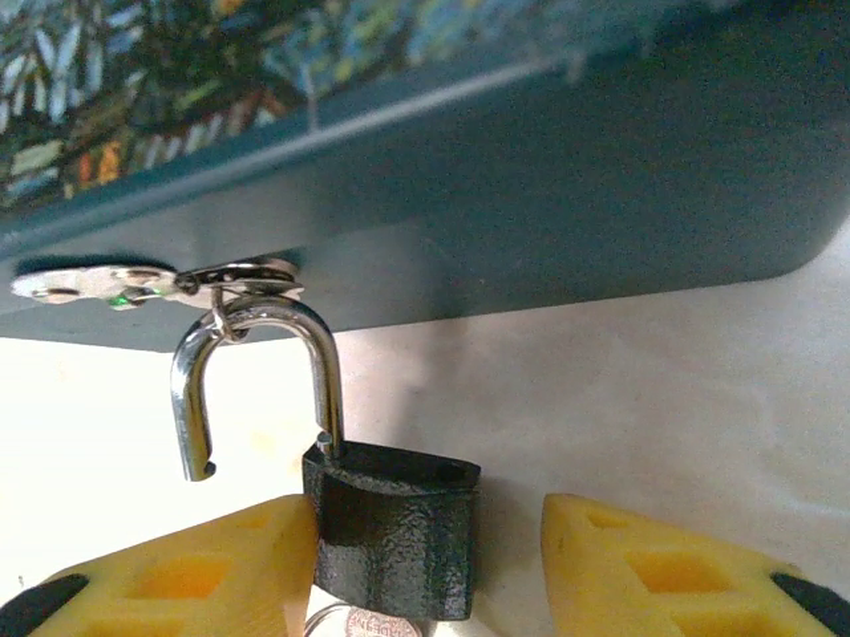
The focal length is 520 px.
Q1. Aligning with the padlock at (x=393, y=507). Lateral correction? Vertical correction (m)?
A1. left: 0.006 meters, then up: 0.010 meters

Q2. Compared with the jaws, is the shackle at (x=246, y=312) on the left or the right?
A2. left

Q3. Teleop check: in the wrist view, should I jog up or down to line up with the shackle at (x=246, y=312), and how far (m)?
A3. up: 0.041 meters

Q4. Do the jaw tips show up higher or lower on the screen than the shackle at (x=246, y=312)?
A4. lower

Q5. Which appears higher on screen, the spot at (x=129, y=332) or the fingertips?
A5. the spot at (x=129, y=332)

